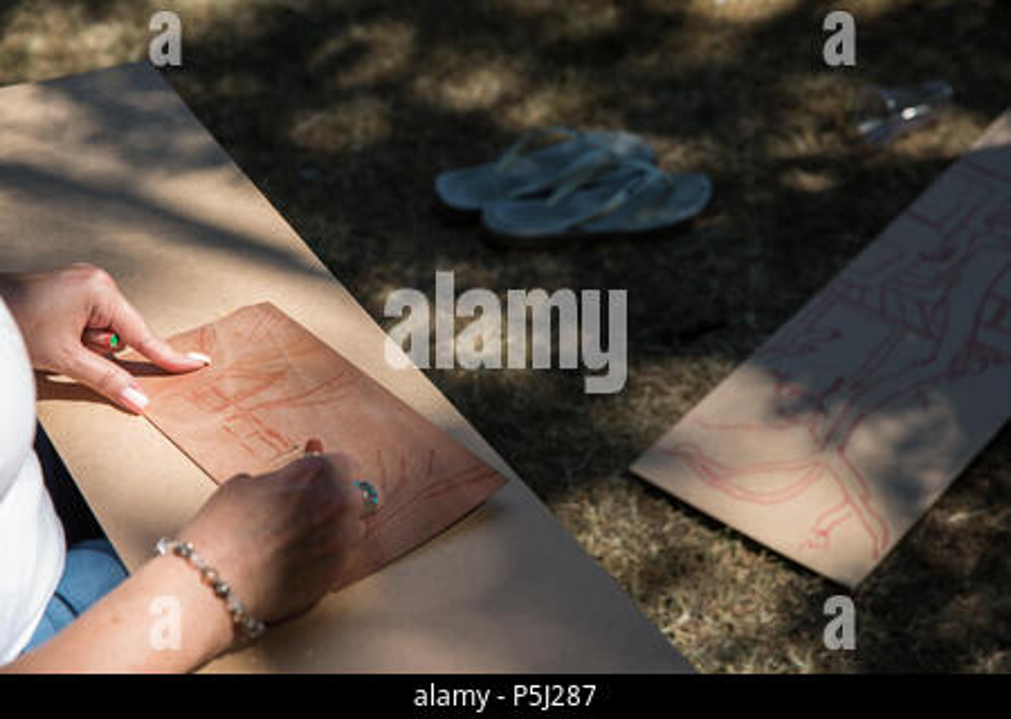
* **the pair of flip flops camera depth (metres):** 1.68
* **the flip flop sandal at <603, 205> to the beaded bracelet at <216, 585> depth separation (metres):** 0.92
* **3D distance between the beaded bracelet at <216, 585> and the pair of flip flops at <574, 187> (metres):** 1.02
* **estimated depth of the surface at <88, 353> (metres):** 0.85
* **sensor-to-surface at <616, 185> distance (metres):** 1.69
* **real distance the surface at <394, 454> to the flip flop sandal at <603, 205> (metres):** 0.87
